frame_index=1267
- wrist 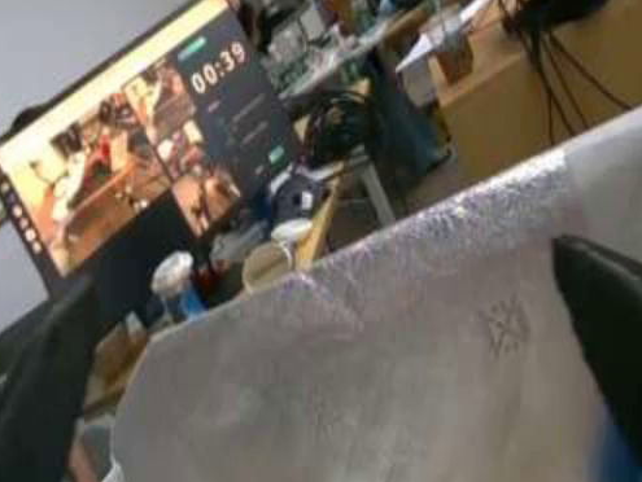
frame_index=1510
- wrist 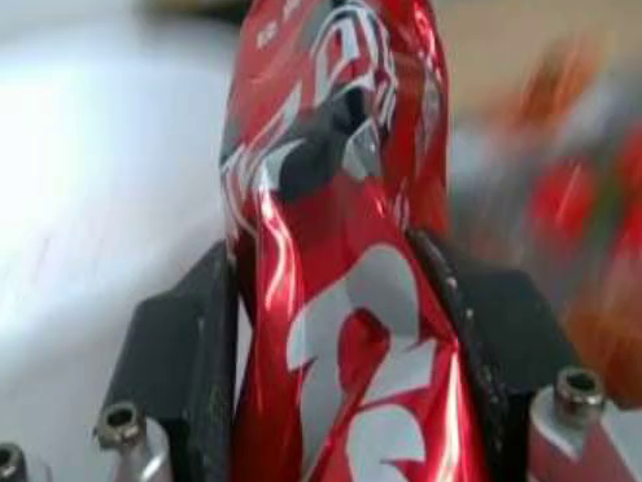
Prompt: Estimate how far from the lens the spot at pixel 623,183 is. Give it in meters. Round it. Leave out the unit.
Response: 0.4

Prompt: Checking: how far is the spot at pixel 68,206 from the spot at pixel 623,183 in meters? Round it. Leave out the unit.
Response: 0.3

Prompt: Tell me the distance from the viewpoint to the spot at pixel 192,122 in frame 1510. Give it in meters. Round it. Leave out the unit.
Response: 0.3

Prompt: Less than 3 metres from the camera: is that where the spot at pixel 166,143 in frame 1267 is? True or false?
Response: True

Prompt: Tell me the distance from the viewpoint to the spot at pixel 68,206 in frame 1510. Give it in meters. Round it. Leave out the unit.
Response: 0.4

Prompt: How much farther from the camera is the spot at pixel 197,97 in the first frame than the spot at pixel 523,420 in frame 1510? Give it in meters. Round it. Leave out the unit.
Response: 1.3

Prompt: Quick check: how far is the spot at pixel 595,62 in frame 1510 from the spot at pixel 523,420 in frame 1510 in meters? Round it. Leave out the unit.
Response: 0.5

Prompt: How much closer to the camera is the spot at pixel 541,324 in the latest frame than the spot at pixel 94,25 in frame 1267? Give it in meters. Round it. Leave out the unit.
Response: 3.8

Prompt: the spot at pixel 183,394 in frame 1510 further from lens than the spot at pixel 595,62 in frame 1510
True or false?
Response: False

